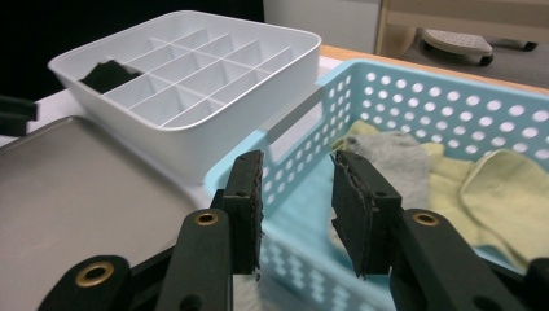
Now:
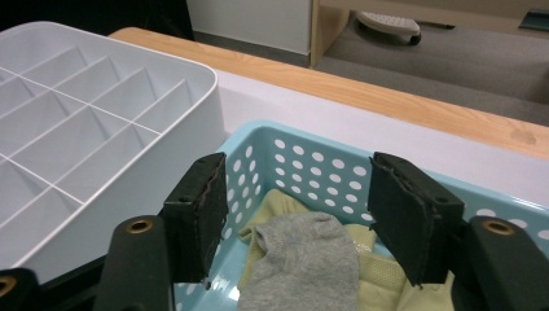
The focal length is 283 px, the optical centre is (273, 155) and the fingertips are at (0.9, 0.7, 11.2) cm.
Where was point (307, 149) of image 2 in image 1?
[393, 78]
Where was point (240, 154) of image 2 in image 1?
[339, 82]
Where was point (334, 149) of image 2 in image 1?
[416, 75]
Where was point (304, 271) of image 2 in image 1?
[387, 160]
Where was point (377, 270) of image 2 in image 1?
[445, 166]
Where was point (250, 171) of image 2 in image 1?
[345, 98]
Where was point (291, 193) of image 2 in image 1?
[373, 123]
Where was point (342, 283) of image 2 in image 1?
[417, 170]
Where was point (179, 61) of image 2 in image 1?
[289, 32]
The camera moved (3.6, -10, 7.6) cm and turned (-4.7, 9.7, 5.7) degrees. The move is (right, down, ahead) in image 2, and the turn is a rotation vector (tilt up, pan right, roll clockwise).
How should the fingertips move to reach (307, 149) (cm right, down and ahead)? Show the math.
In image 1: (393, 78)
Lens distortion: small
Without the rotation = (393, 78) rotated by (4.7, -9.7, -5.7) degrees = (333, 48)
Parallax in y = 48 - 149 = -101 px
Pixels from centre = 48 - 155 = -107 px
Depth = (focal length * move down - pixels from centre * move ahead) / parallax = (283 * (-10) - (-107) * 7.6) / (-101) = (-2830 - (-813.2)) / (-101) = -2016.8 / (-101) = 20.0 cm
Right of the camera = (x - centre x) * depth / focal length = (307 - 273) * 20.0 / 283 = 2.4 cm
Down from the camera = (y - centre y) * depth / focal length = (149 - 155) * 20.0 / 283 = -0.4 cm
Offset = (right, down, depth) - fingertips = (2.4, -0.4, 20.0) - (0.9, 0.7, 11.2) = (1.5, -1.1, 8.8) cm
Would closing now pinch that exact spot? no
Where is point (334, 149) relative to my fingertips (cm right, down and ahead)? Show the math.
In image 1: (416, 75)
Lens distortion: small
Without the rotation = (416, 75) rotated by (4.7, -9.7, -5.7) degrees = (354, 44)
Parallax in y = 44 - 149 = -105 px
Pixels from centre = 44 - 155 = -111 px
Depth = (focal length * move down - pixels from centre * move ahead) / parallax = (283 * (-10) - (-111) * 7.6) / (-105) = (-2830 - (-843.6)) / (-105) = -1986.4 / (-105) = 18.9 cm
Right of the camera = (x - centre x) * depth / focal length = (334 - 273) * 18.9 / 283 = 4.1 cm
Down from the camera = (y - centre y) * depth / focal length = (149 - 155) * 18.9 / 283 = -0.4 cm
Offset = (right, down, depth) - fingertips = (4.1, -0.4, 18.9) - (0.9, 0.7, 11.2) = (3.2, -1.1, 7.7) cm
Would closing now pinch that exact spot? no
